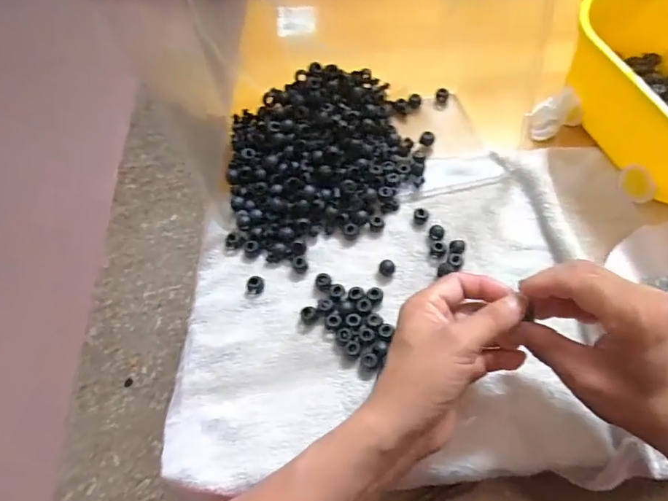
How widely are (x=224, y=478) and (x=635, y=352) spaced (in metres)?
0.299

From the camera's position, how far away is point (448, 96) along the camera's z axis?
20.14 inches

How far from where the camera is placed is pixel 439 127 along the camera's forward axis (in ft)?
1.684

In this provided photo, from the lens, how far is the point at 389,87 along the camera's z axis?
514 millimetres

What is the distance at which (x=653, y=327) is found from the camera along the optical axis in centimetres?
23.0

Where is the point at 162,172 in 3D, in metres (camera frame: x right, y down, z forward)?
(-0.412, -0.189, 1.181)

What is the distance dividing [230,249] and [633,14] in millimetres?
497

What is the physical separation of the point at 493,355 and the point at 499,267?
0.108 m

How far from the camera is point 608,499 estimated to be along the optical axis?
353mm

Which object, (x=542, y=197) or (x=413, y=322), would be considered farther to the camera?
(x=542, y=197)

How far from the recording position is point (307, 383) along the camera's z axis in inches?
14.97

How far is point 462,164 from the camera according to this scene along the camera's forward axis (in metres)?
0.458

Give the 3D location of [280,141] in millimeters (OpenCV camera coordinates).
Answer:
(-51, -108, 464)

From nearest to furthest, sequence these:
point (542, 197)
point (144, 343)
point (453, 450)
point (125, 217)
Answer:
1. point (453, 450)
2. point (542, 197)
3. point (144, 343)
4. point (125, 217)

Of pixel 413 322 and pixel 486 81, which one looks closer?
pixel 413 322

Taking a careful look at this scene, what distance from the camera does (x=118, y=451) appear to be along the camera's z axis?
0.877 metres

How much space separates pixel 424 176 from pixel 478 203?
6.1 cm

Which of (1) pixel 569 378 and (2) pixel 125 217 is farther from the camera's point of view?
(2) pixel 125 217

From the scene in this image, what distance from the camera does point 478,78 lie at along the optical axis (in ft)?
1.637

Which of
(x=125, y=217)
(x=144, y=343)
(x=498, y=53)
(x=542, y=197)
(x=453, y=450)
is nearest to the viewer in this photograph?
(x=453, y=450)

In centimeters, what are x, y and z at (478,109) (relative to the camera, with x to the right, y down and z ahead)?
(16.3, -15.8, 50.3)

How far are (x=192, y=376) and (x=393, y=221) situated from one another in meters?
0.226

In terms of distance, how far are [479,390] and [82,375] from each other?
82.6 cm
